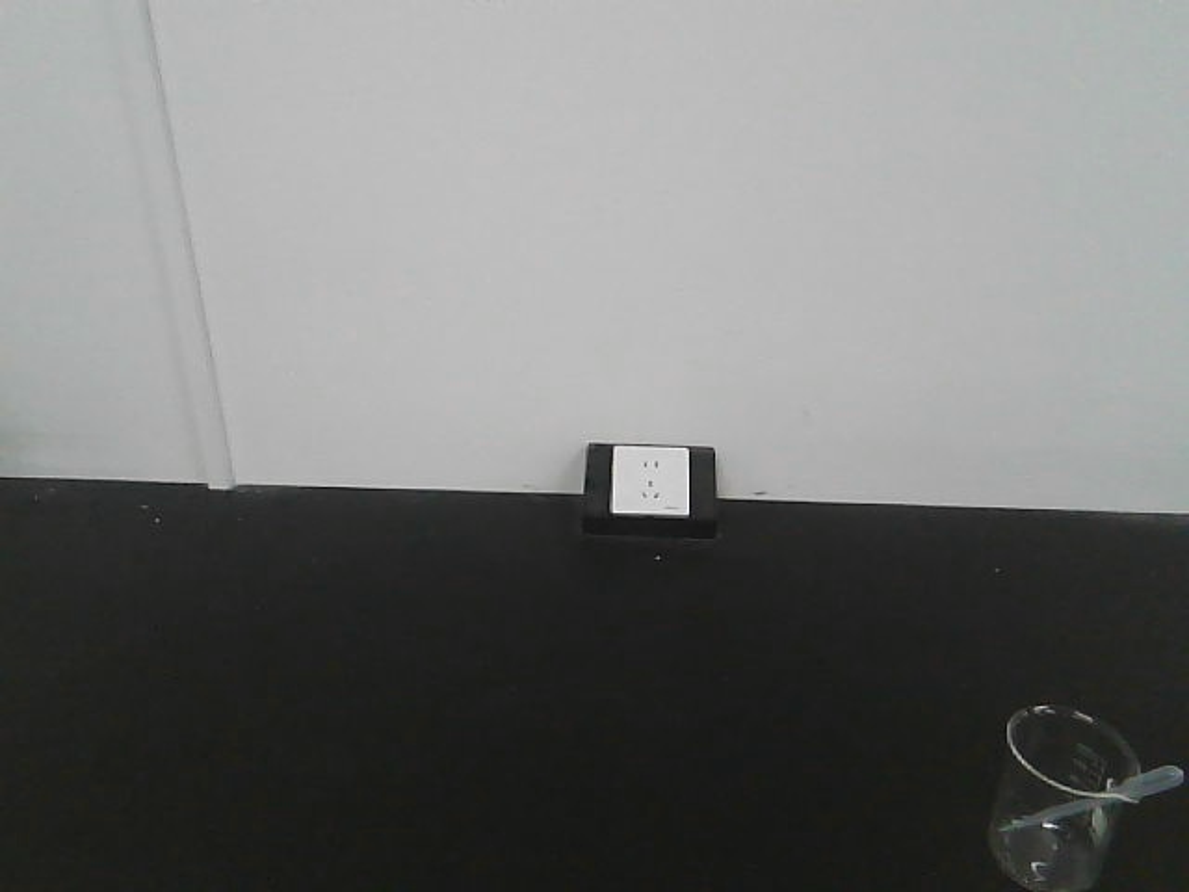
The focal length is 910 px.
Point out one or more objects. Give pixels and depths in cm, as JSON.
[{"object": "black socket housing box", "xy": [705, 517], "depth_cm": 99.0}]
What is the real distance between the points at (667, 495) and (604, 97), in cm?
41.3
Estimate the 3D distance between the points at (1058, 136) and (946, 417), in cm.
30.5
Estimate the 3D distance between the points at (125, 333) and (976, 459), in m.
0.98
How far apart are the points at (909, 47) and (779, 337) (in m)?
0.30
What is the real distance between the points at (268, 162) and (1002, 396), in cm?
82.7
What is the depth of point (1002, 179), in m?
0.91
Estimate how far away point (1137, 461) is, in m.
1.02
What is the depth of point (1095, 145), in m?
0.89
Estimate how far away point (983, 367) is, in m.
1.00
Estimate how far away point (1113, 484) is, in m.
1.04
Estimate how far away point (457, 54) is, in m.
0.89
